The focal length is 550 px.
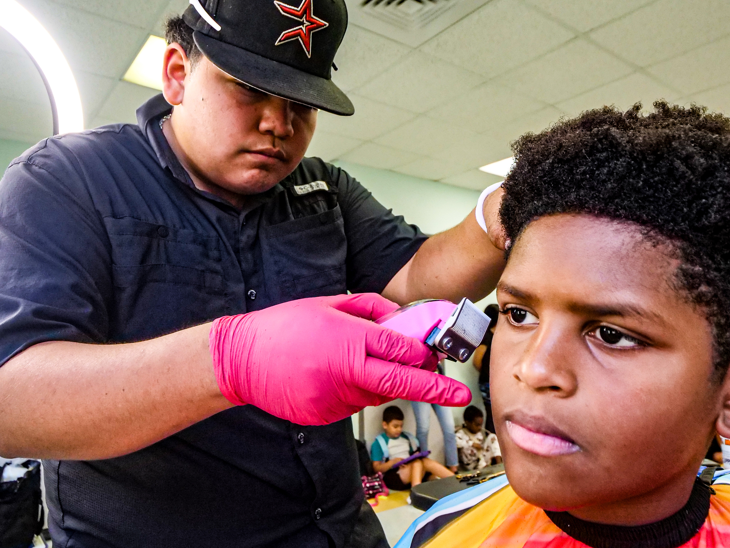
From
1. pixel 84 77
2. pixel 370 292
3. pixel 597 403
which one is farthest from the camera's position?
pixel 84 77

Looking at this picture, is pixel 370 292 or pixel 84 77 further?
pixel 84 77

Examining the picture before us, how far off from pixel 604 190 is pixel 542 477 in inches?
16.2

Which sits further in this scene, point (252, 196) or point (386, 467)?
point (386, 467)

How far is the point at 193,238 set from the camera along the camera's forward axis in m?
1.09

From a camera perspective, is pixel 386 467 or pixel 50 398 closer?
pixel 50 398

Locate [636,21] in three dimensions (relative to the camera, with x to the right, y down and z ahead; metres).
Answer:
(1.58, -1.46, 3.15)

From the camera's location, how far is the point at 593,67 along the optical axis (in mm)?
3706

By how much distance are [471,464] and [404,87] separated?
4.11m

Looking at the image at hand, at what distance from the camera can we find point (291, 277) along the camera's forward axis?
1.18m

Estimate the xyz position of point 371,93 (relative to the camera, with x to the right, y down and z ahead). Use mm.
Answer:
(52, -1352, 4098)

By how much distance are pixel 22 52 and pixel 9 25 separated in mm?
2333

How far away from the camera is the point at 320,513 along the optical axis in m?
1.08

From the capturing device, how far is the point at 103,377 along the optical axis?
75 cm

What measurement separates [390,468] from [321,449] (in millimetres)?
4410

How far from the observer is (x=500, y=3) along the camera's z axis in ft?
9.71

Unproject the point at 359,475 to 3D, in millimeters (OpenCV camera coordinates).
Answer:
(-12, 445, 1219)

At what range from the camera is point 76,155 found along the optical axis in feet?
3.37

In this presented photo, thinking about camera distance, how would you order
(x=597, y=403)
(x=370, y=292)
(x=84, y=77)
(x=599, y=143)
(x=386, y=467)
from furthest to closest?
(x=386, y=467), (x=84, y=77), (x=370, y=292), (x=599, y=143), (x=597, y=403)

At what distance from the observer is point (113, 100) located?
4.17 meters

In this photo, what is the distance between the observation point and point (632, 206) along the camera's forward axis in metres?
0.76

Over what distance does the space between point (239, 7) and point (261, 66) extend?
129mm

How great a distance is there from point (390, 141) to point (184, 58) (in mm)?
4177
